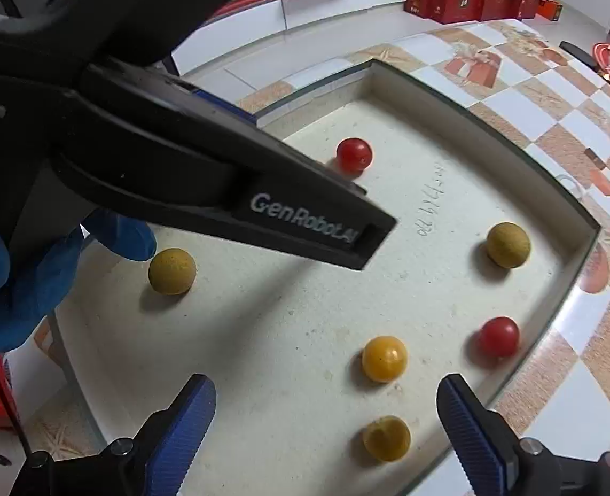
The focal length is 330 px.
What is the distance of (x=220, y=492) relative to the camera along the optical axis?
0.419 ft

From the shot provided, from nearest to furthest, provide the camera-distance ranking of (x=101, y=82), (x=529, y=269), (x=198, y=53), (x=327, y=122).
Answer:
(x=101, y=82), (x=529, y=269), (x=327, y=122), (x=198, y=53)

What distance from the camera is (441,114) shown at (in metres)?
0.211

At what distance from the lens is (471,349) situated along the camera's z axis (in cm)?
15.0

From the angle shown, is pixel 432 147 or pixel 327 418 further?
pixel 432 147

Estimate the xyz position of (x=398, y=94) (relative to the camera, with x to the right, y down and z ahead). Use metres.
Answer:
(0.070, -0.123, 0.232)

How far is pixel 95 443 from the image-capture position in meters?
0.141

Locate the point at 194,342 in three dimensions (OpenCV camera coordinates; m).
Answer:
(-0.061, 0.050, 0.166)

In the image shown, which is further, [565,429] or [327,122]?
[327,122]

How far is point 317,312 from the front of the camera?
16.7 cm

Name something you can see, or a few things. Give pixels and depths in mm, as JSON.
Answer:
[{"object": "duller yellow fruit", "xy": [387, 438], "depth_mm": 119}]

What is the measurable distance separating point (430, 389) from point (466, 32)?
421 millimetres

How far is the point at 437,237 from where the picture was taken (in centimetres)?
18.1

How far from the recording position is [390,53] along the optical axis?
287 millimetres

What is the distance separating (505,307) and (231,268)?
15.8 centimetres

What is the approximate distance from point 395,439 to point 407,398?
0.090ft

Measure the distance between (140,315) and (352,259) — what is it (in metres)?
0.149

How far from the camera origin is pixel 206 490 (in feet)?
0.421
